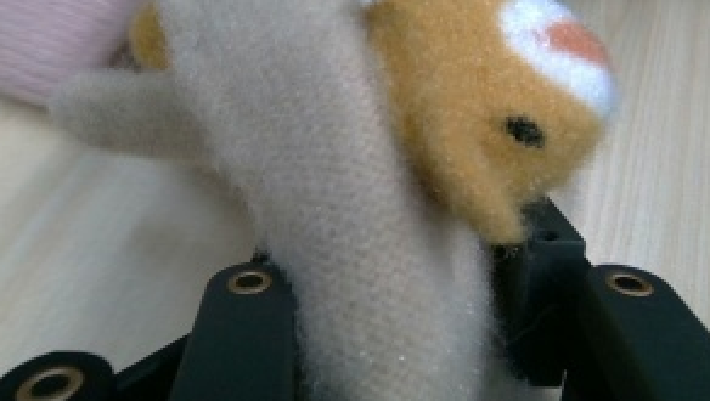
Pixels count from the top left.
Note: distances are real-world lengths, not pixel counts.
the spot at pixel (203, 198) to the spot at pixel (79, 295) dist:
4.4 centimetres
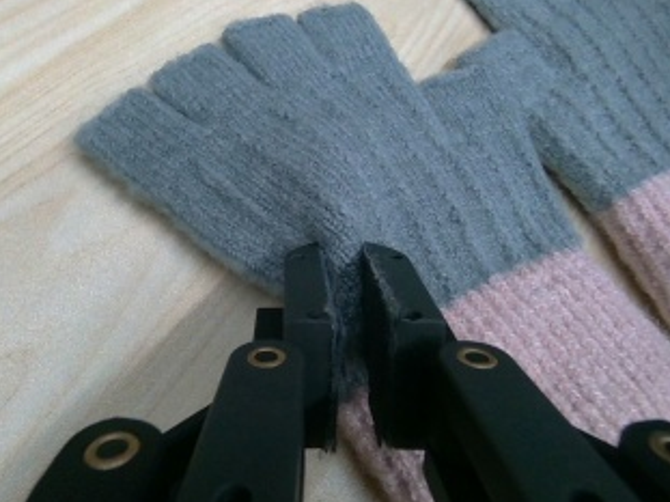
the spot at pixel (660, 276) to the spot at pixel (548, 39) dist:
9.1 centimetres
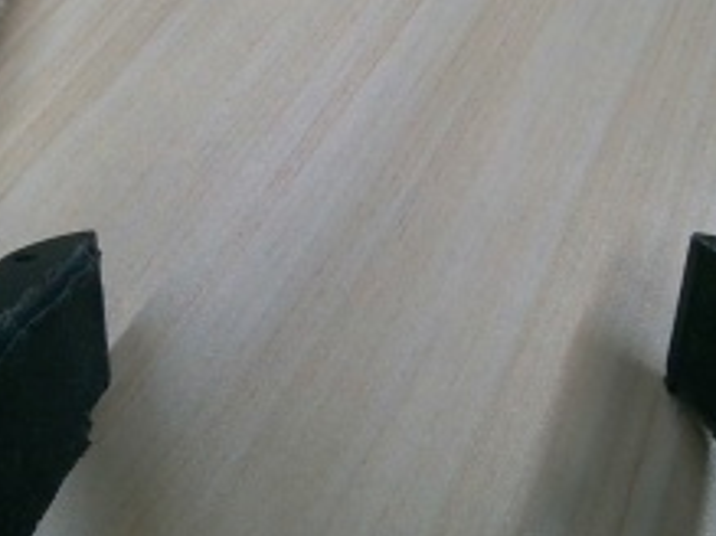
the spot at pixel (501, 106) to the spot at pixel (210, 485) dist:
8.0 centimetres
